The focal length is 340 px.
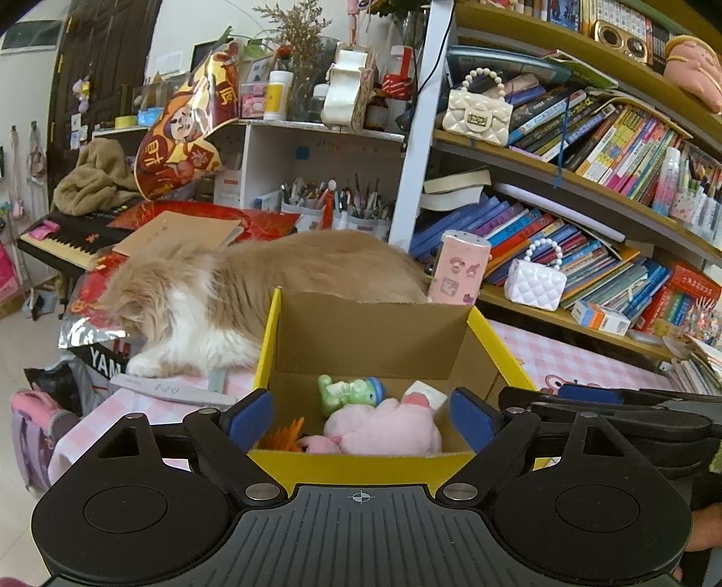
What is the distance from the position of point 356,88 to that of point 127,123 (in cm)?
86.1

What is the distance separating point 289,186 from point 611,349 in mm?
956

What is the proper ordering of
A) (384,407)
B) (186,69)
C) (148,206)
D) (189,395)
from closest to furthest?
(384,407)
(189,395)
(148,206)
(186,69)

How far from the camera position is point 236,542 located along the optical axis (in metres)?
0.044

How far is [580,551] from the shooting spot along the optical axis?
0.037m

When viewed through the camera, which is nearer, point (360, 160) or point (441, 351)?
point (441, 351)

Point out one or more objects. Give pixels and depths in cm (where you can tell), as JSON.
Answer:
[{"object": "pink plush toy", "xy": [384, 429], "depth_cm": 25.7}, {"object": "white cube", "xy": [427, 391]}]

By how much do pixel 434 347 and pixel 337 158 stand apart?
0.682 meters

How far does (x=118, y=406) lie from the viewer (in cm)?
29.0

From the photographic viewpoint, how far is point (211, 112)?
62.4 centimetres

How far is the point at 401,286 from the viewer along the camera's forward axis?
1.611ft

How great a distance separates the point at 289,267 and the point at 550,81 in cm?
60.0

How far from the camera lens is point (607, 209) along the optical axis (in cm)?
58.6

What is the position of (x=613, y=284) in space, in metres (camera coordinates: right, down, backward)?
(0.555, -0.061, -0.598)

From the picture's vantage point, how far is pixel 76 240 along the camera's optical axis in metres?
0.605

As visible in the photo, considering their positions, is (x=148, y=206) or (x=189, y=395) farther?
(x=148, y=206)

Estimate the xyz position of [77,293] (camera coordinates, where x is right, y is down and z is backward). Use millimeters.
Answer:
(-512, -32, -442)

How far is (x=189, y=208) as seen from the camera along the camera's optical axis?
704 mm
